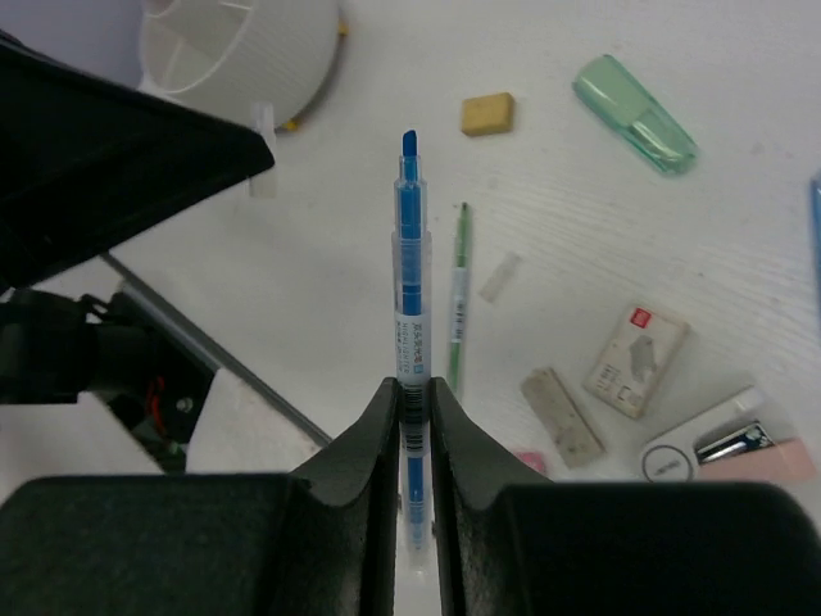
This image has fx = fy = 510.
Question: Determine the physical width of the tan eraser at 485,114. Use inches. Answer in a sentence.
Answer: The width across the tan eraser at 485,114 works out to 1.0 inches.

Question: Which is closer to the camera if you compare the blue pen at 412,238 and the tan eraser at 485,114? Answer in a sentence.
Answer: Of the blue pen at 412,238 and the tan eraser at 485,114, the lower depth value goes to the blue pen.

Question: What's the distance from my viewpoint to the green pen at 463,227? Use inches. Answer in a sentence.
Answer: The green pen at 463,227 lies at roughly 13.1 inches from the camera.

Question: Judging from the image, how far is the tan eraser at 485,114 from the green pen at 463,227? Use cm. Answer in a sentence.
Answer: As the crow flies, the tan eraser at 485,114 to the green pen at 463,227 is 7.3 centimetres.

